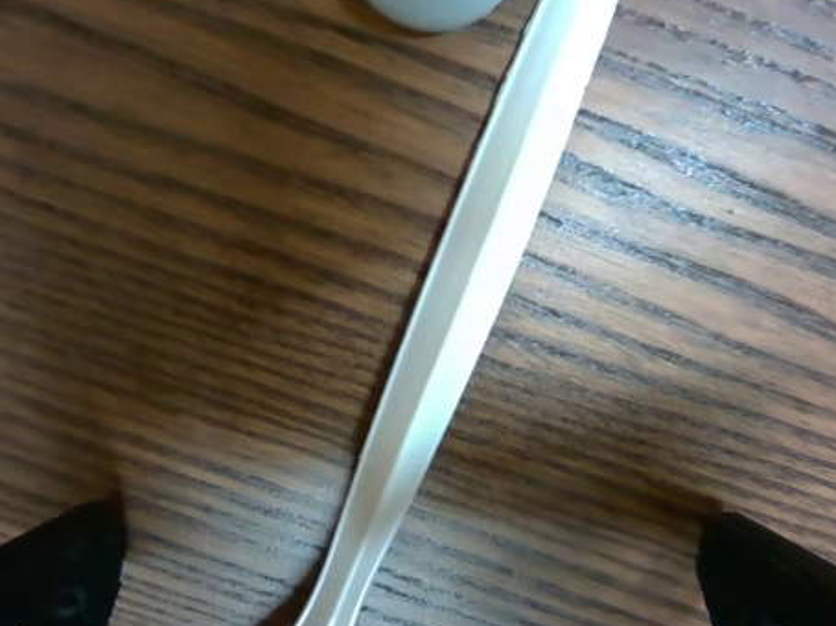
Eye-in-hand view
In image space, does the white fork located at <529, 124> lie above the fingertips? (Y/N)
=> Y
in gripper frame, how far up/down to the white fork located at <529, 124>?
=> 6.1 cm up
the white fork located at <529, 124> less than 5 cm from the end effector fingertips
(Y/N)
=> N
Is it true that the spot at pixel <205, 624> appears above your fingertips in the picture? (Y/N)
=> N
